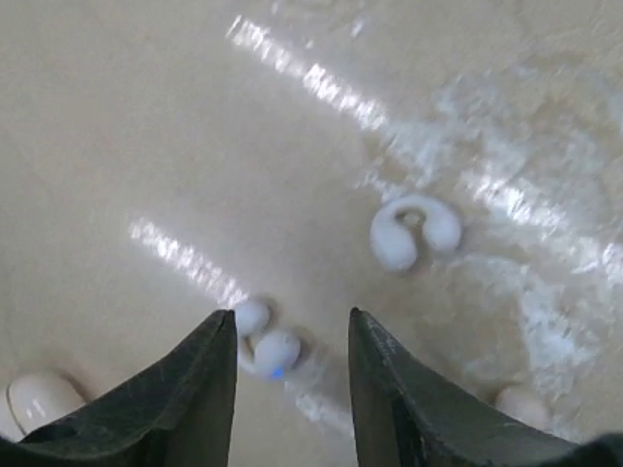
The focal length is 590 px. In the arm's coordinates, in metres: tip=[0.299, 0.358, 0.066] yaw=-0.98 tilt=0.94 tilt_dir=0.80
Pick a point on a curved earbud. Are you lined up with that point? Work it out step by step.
Curved earbud: pixel (392, 239)
Going straight down, the gripper lands at: (335, 310)
Error right in the image ≈ 0.019 m
Error up in the image ≈ 0.023 m
Image right, in the arm's axes = (cos(yaw), sin(yaw)) = (cos(-0.98), sin(-0.98)) = (0.557, -0.830)
Image up, in the arm's axes = (-sin(yaw), cos(yaw)) = (0.830, 0.557)
Move = error right × image right + error up × image up = 0.019 × (0.557, -0.830) + 0.023 × (0.830, 0.557) = (0.030, -0.003) m
New position = tip + move = (0.299, 0.358) + (0.030, -0.003) = (0.329, 0.355) m
Distance to move = √(0.030² + (-0.003)²) = 0.030 m
Lined up (within 0.02 m)? 0.030 ≥ 0.02, so no
